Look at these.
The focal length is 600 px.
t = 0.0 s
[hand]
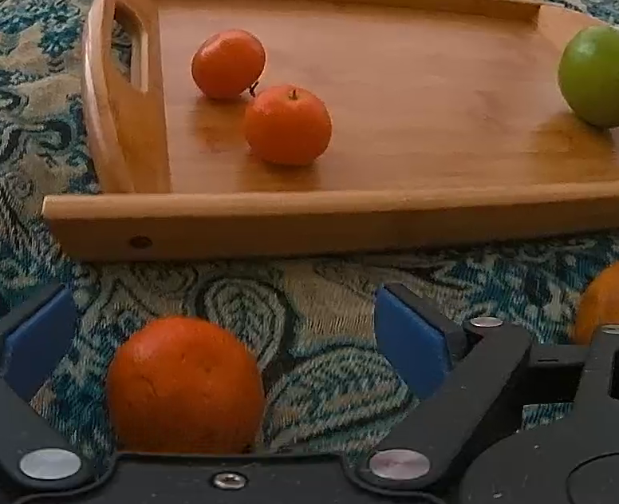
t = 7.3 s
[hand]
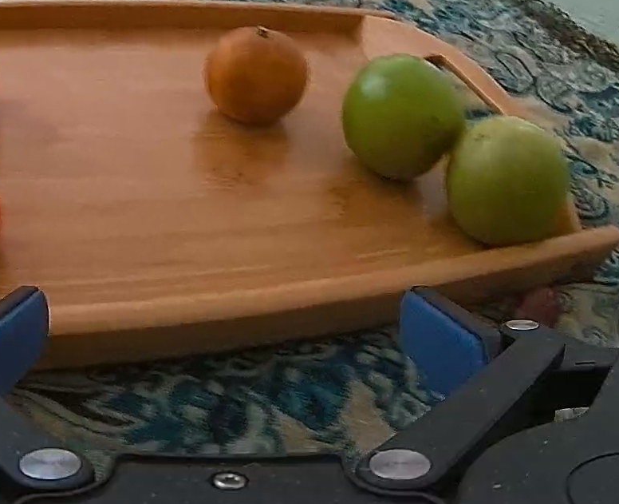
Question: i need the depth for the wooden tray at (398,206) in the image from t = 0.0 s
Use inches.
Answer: ~8.1 in

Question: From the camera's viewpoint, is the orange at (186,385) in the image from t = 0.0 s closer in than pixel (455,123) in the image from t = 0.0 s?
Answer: Yes

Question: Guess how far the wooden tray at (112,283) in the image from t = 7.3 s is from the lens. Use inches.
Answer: ~8.1 in

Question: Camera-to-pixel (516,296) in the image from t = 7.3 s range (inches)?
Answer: ~9.8 in

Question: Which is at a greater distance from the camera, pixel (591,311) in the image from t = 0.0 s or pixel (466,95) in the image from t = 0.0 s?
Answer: Pixel (466,95) in the image from t = 0.0 s

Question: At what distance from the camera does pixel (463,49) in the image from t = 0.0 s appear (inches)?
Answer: ~14.6 in

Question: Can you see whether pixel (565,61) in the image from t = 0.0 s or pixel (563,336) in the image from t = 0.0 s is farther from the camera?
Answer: Pixel (565,61) in the image from t = 0.0 s

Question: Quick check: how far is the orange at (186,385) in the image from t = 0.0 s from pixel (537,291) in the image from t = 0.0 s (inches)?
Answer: ~5.6 in

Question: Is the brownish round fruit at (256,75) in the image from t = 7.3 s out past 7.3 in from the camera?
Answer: Yes

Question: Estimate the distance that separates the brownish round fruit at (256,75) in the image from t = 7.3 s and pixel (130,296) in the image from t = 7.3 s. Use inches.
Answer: ~5.0 in

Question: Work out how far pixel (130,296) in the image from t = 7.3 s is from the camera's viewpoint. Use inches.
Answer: ~8.0 in

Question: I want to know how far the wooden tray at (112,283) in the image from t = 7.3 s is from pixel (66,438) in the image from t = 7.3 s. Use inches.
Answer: ~2.5 in

